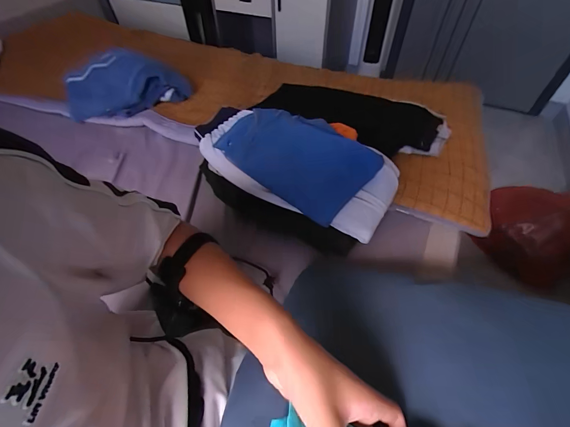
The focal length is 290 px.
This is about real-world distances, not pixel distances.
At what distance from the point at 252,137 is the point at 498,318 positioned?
511mm

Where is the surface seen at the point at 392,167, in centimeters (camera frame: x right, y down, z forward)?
(22.2, -9.7, 60.6)

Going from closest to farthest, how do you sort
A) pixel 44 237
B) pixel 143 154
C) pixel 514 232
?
pixel 44 237, pixel 143 154, pixel 514 232

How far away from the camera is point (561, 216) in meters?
1.002

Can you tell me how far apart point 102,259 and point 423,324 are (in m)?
0.418

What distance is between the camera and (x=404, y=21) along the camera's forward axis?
169.0 centimetres

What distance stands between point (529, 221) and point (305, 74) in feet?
3.217

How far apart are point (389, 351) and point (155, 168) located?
2.584ft

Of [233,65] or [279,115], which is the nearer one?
[279,115]

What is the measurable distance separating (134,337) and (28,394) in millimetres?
203

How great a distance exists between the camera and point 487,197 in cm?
65.0

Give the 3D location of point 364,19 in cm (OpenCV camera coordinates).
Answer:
(45.2, -110.7, 167.0)

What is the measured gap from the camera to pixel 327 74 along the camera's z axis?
1082mm

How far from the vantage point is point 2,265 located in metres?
0.172

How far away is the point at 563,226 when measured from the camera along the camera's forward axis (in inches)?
38.69

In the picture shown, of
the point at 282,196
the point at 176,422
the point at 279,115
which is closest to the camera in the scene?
the point at 176,422

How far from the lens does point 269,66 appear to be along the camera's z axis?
3.669 feet

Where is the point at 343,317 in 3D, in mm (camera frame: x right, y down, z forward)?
(90, 158, 447)

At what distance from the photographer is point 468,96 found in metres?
0.854

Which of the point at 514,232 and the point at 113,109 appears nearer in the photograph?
the point at 113,109

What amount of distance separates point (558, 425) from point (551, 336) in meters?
0.095

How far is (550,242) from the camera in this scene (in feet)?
3.331

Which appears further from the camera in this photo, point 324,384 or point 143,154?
point 143,154
